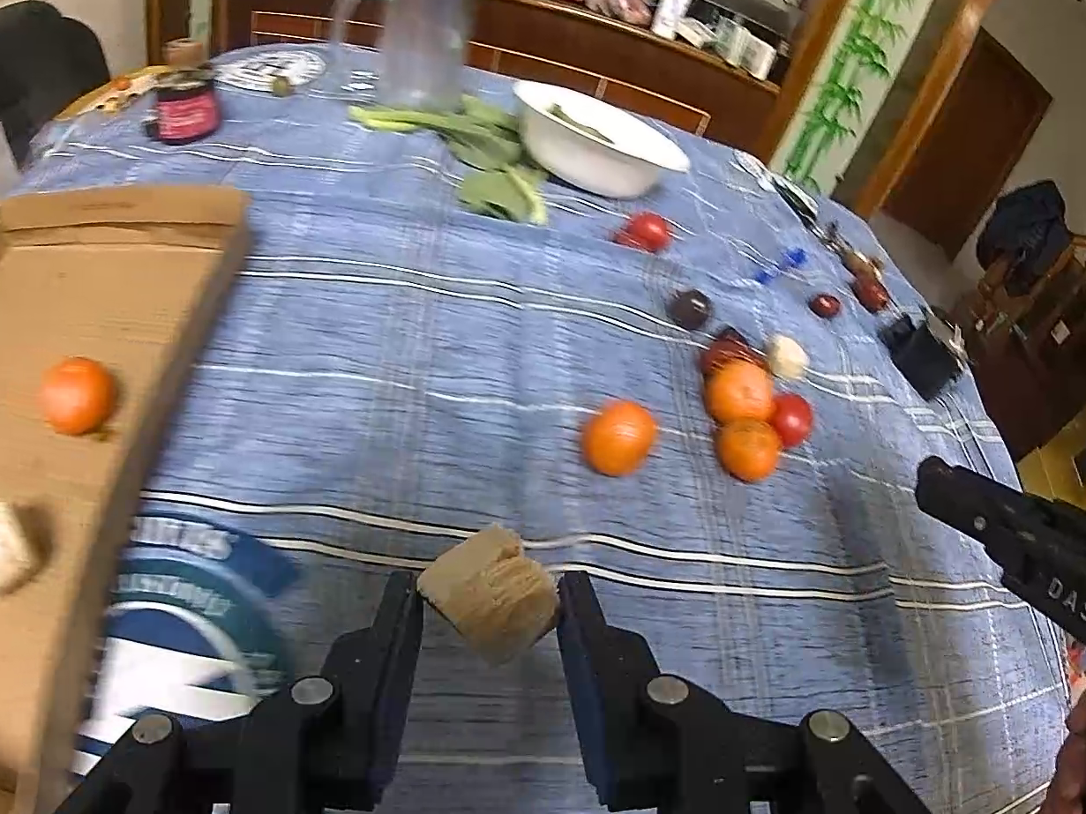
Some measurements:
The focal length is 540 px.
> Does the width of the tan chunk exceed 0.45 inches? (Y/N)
Y
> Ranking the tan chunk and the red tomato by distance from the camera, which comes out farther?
red tomato
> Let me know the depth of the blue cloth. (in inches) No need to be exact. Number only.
10
